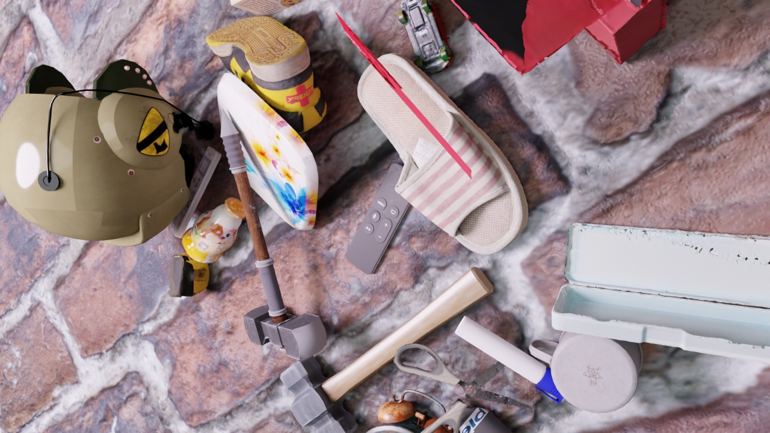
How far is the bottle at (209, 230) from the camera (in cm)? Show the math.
Opposite edges: (241, 203), (188, 257)
Real size parallel to the image plane ~ 10.9 cm
Size in pixels = sqrt((241 - 188)**2 + (257 - 203)**2) = 76 px
Focal length ~ 550 px
Depth = focal length * real size / size in pixels = 550 * 10.9 / 76 = 78.9 cm
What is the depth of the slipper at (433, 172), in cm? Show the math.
Opposite edges: (359, 78), (518, 234)
Real size parallel to the image plane ~ 25.2 cm
Size in pixels = sqrt((518 - 359)**2 + (234 - 78)**2) = 223 px
Depth = focal length * real size / size in pixels = 550 * 25.2 / 223 = 62.2 cm
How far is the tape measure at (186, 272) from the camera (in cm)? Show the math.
Opposite edges: (184, 253), (184, 296)
Real size parallel to the image plane ~ 6.5 cm
Size in pixels = 296 - 253 = 43 px
Depth = focal length * real size / size in pixels = 550 * 6.5 / 43 = 83.1 cm
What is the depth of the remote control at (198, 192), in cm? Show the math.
Opposite edges: (215, 149), (174, 236)
Real size parallel to the image plane ~ 14.0 cm
Size in pixels = sqrt((215 - 174)**2 + (236 - 149)**2) = 96 px
Depth = focal length * real size / size in pixels = 550 * 14.0 / 96 = 80.2 cm
